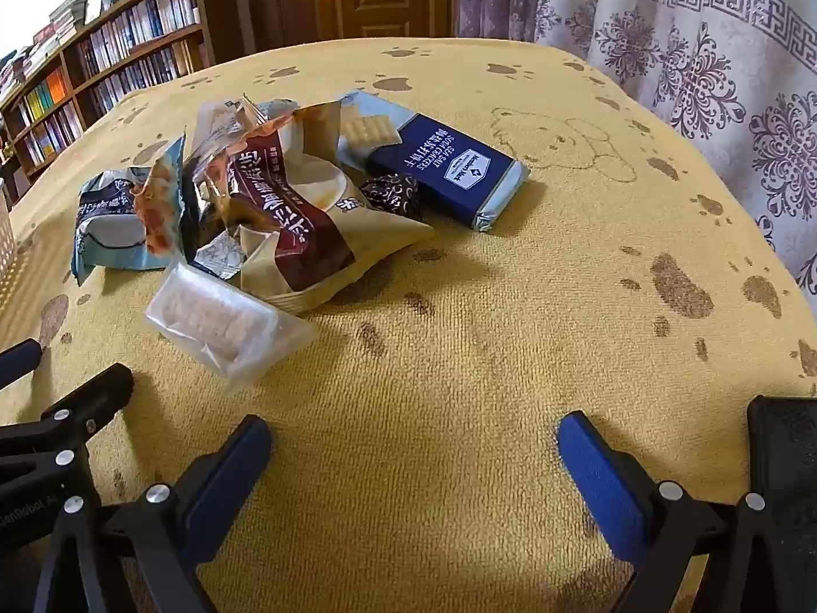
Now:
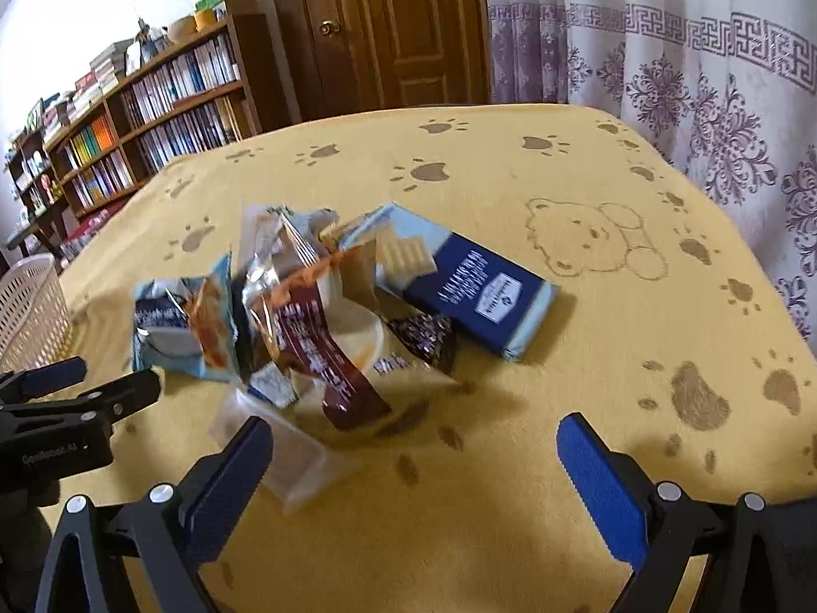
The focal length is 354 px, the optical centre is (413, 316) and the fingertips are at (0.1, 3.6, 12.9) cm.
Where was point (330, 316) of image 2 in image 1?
[289, 163]
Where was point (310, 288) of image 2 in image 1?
[270, 137]
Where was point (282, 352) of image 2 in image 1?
[233, 201]
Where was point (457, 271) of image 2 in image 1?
[424, 144]
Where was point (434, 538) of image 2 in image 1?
[407, 419]
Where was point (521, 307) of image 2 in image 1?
[491, 179]
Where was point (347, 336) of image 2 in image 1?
[307, 184]
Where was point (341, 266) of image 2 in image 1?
[305, 120]
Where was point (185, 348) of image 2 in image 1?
[128, 237]
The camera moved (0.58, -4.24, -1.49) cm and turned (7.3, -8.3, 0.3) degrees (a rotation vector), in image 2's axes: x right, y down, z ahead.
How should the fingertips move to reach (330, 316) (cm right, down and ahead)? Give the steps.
Match in image 1: (289, 163)
Lens distortion: too large to triangulate
Depth ≈ 14.9 cm
Right of the camera = (x - centre x) × depth / focal length = (330 - 413) × 14.9 / 354 = -3.5 cm
Down from the camera = (y - centre y) × depth / focal length = (316 - 316) × 14.9 / 354 = 0.0 cm
Offset = (right, down, depth) - fingertips = (-3.5, 0.0, 14.9) - (0.1, 3.6, 12.9) = (-3.6, -3.6, 2.0) cm
Would closing now pinch that exact spot? no
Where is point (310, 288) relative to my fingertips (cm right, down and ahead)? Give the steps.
Match in image 1: (270, 137)
Lens distortion: too large to triangulate
Depth ≈ 14.8 cm
Right of the camera ≈ -4.5 cm
Down from the camera ≈ -1.2 cm
Offset = (right, down, depth) - fingertips = (-4.5, -1.2, 14.8) - (0.1, 3.6, 12.9) = (-4.6, -4.8, 1.9) cm
Would closing now pinch that exact spot? no
